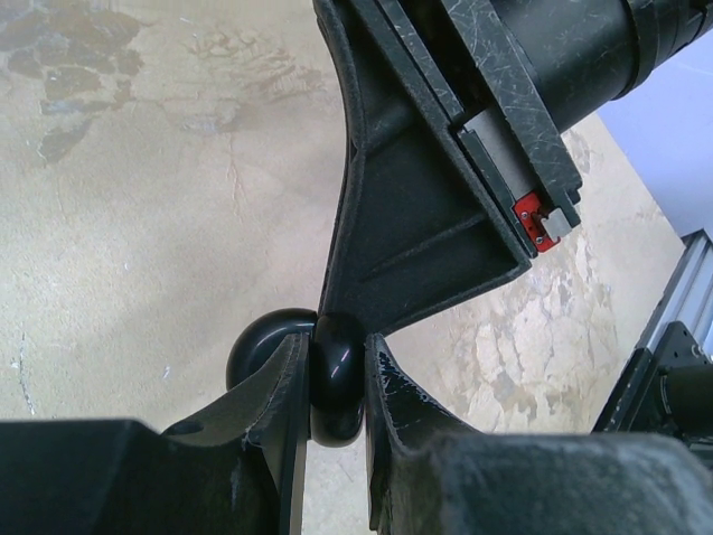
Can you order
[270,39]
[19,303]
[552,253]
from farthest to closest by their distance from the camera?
[552,253], [270,39], [19,303]

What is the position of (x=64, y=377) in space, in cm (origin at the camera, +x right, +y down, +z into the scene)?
(-13.4, 5.1, 19.9)

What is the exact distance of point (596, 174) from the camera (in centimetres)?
50.5

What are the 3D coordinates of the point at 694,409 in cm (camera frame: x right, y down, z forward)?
(29.5, 12.3, 37.0)

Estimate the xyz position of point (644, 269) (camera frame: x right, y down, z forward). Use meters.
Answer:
(0.329, 0.002, 0.490)

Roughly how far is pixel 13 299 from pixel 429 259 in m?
0.190

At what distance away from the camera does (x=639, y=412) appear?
381 millimetres

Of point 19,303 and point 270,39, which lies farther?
point 270,39

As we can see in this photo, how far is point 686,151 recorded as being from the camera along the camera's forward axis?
537 mm

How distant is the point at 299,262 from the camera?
0.910 ft

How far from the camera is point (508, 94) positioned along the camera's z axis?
0.111 meters

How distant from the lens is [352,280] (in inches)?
5.98

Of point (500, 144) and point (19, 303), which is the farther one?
point (19, 303)

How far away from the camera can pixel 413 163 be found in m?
0.136

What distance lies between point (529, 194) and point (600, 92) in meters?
0.037

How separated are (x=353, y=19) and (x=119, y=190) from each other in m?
0.180

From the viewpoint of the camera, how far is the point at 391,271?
151mm

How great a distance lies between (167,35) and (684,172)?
23.96 inches

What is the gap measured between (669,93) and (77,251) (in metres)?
0.634

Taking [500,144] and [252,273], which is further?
[252,273]

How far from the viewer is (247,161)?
28.4 cm

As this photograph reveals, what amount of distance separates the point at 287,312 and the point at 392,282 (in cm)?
4.1

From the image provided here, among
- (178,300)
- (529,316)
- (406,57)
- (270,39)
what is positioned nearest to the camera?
(406,57)
